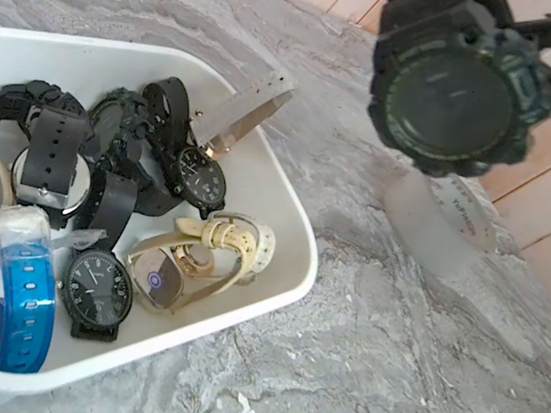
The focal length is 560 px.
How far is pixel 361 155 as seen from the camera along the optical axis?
1.964ft

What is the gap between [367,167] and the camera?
594mm

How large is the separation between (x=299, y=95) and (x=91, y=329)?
1.189ft

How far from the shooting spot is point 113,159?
29.4 cm

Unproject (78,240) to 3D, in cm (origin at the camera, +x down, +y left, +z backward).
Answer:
(1.7, 10.4, -28.2)

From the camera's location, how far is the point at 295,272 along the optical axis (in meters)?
0.331

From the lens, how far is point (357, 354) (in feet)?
1.413

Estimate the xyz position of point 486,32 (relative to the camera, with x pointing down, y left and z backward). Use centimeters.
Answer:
(-5.0, -6.1, -19.0)

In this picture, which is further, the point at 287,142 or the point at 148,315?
the point at 287,142

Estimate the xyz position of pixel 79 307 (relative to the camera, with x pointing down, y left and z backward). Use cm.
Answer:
(4.7, 9.8, -26.9)

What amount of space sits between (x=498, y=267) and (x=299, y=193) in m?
0.293

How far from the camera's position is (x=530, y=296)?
2.281 feet

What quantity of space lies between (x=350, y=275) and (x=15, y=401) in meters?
0.294

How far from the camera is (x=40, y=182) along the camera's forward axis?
0.218m

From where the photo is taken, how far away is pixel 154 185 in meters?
0.318

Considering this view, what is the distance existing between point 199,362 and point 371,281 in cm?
20.7

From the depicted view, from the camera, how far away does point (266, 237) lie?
31.5 cm

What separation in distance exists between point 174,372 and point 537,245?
1.999 ft

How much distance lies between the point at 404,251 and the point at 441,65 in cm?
37.8
